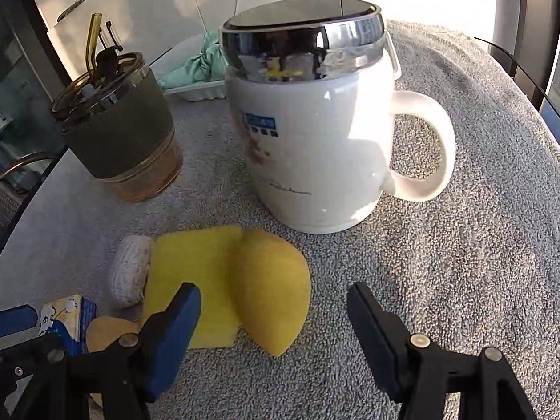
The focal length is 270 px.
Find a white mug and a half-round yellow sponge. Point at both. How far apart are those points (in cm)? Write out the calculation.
White mug: at (316, 148), depth ≈ 11.2 cm
Half-round yellow sponge: at (271, 290), depth ≈ 11.7 cm
Gap in the image plane ≈ 6.4 cm
Depth gap = 11.7 - 11.2 = 0.5 cm
Straight-line distance = sqrt(gap in the image plane^2 + depth gap^2) = sqrt(6.4^2 + 0.5^2) = 6.4 cm
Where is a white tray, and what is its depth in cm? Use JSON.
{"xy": [195, 92], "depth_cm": 29.0}
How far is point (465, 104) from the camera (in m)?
0.217
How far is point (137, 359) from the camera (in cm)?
6.8
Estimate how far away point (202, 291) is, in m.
0.131
